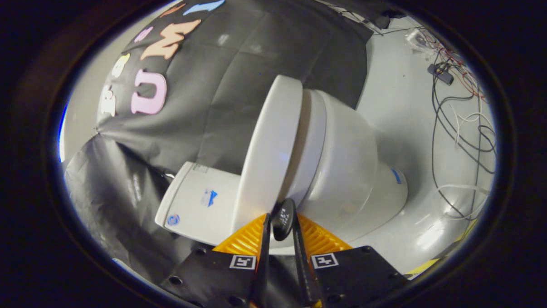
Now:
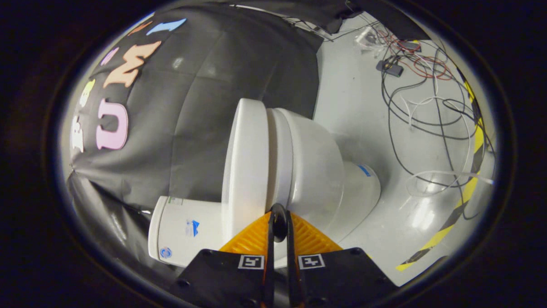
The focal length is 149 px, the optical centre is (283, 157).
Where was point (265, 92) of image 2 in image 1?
[309, 74]
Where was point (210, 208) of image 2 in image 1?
[232, 180]
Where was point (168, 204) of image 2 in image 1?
[192, 170]
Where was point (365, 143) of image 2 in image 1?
[404, 146]
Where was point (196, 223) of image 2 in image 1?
[214, 194]
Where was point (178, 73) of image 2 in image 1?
[221, 48]
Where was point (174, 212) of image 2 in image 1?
[196, 180]
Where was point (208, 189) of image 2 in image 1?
[237, 159]
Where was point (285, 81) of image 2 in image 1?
[333, 66]
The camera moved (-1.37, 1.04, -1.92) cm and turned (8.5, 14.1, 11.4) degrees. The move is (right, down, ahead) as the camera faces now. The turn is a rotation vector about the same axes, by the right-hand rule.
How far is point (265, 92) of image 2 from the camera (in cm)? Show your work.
Same point in image 1: (309, 74)
Lens distortion: too large to triangulate
Depth by eye ≈ 62.9 cm
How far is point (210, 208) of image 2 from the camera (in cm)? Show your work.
Same point in image 1: (232, 180)
Lens distortion: too large to triangulate
Depth by eye ≈ 46.6 cm
